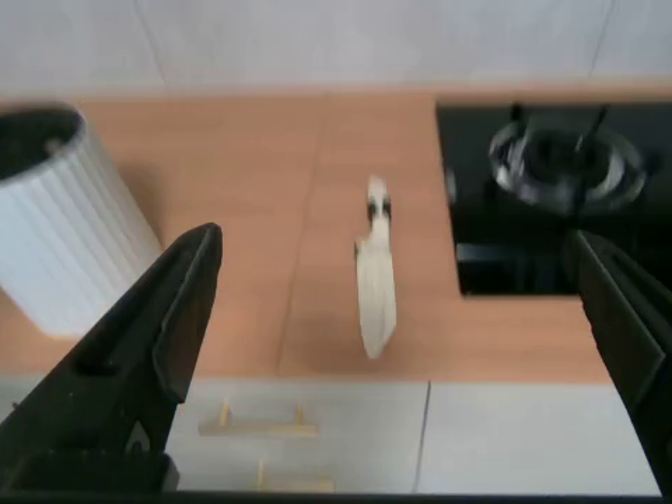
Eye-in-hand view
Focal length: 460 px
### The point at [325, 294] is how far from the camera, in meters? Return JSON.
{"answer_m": 0.534}

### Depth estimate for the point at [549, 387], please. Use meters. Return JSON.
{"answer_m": 0.460}

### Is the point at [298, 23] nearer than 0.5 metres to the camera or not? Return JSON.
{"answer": false}

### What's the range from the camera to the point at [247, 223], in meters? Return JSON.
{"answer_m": 0.621}

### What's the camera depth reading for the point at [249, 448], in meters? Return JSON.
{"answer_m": 0.709}

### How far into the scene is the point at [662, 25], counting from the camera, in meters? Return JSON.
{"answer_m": 0.736}

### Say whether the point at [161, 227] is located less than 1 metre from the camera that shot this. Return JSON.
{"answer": true}

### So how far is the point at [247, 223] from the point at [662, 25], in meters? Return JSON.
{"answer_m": 0.763}

